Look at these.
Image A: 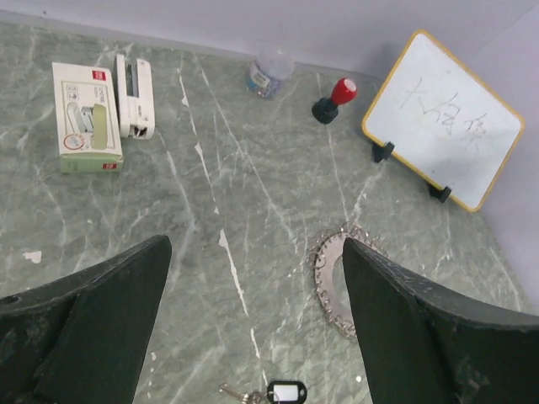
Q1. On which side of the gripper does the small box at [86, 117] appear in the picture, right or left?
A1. left

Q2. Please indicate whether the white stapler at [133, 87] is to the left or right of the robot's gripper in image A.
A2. left

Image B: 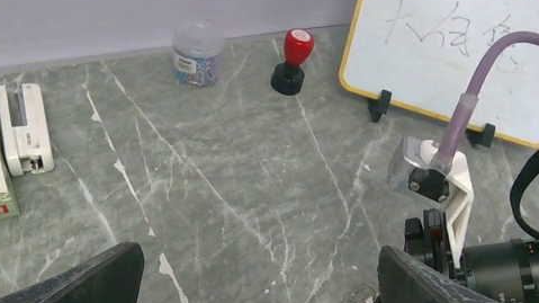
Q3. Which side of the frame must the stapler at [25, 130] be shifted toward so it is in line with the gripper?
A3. right

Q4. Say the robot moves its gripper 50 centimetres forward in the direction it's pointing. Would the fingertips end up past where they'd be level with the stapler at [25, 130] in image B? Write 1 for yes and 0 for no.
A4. 1

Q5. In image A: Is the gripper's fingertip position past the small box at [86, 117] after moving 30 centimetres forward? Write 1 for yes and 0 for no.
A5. 1

